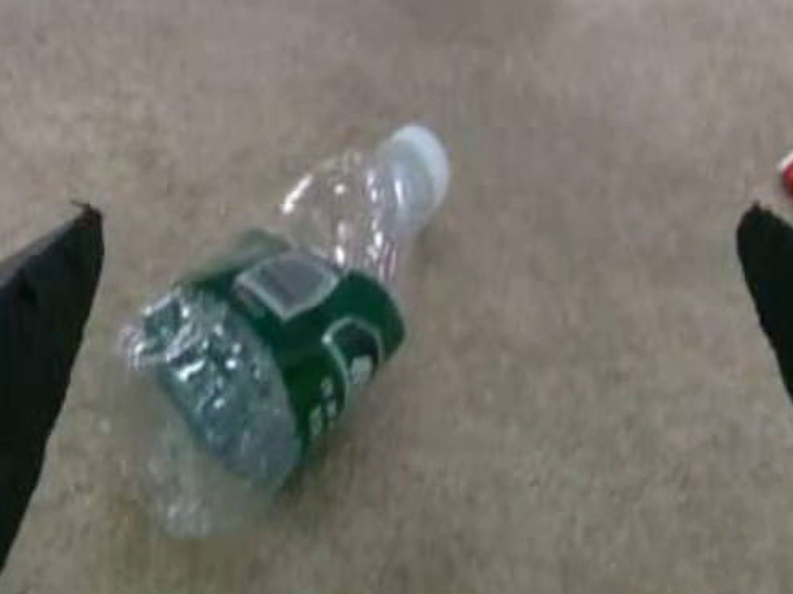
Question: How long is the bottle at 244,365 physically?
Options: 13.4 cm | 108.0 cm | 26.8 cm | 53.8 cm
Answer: 13.4 cm

